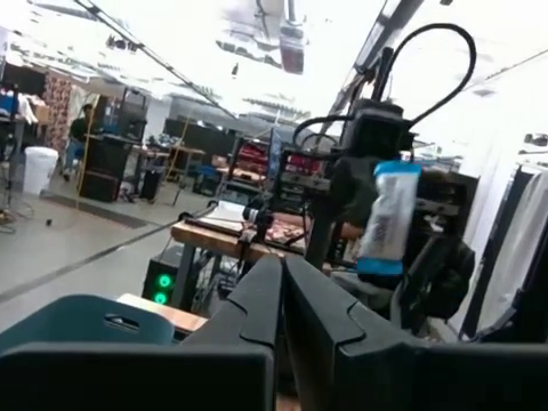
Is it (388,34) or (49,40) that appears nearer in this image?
(388,34)

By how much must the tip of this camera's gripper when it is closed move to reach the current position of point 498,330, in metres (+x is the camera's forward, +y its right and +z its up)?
(0.530, 0.373, -0.190)

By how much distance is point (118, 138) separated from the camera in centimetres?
509.6

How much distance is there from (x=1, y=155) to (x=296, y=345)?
5.343m

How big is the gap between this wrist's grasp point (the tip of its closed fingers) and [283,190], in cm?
28.0

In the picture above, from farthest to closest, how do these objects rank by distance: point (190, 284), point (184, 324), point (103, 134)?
1. point (103, 134)
2. point (190, 284)
3. point (184, 324)

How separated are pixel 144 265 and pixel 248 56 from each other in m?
3.294

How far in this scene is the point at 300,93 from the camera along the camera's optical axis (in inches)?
209.57

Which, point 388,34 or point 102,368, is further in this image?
point 388,34

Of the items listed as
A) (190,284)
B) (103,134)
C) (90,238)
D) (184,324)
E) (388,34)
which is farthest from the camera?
(103,134)

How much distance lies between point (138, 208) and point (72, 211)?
1.112 metres

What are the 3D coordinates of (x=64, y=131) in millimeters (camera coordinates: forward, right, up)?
(4994, -2949, 1036)

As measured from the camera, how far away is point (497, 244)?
3.676 m

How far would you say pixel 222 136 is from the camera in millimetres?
5533

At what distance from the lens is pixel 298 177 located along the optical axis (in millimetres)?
377

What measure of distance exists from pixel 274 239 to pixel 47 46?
16.313ft

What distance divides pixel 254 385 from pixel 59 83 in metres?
5.937

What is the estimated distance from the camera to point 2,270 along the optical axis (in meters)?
2.606

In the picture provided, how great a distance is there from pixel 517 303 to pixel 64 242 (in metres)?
3.725

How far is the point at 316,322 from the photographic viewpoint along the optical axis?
0.233 feet

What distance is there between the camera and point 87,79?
16.849ft

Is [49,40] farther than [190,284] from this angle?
Yes

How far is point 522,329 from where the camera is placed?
24.83 inches

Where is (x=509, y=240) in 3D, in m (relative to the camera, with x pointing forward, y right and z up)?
(3.471, 2.131, -0.317)

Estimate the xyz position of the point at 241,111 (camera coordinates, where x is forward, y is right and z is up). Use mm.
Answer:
(5363, -484, 1366)

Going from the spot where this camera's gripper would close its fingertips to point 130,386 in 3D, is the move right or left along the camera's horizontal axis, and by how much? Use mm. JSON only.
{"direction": "left", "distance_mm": 16}

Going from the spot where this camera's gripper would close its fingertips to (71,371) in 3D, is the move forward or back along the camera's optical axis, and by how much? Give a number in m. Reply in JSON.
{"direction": "back", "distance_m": 0.077}
